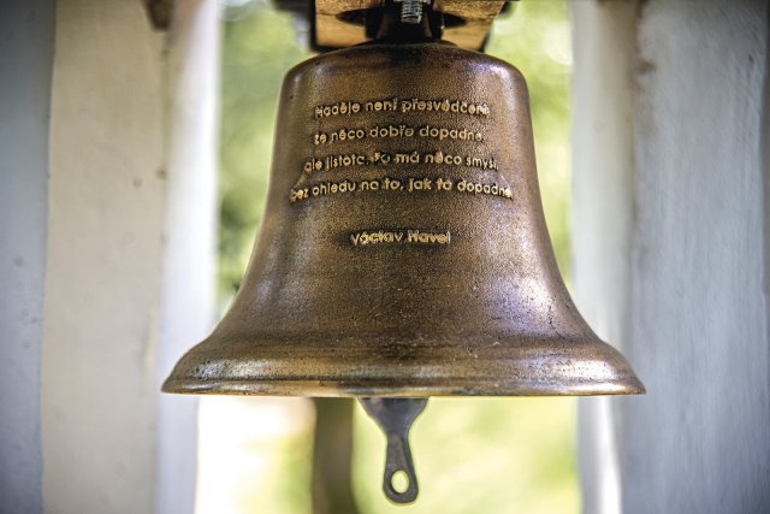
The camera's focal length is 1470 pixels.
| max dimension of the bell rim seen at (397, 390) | 215 millimetres. |
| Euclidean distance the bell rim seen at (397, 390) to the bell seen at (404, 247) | 91 millimetres. |
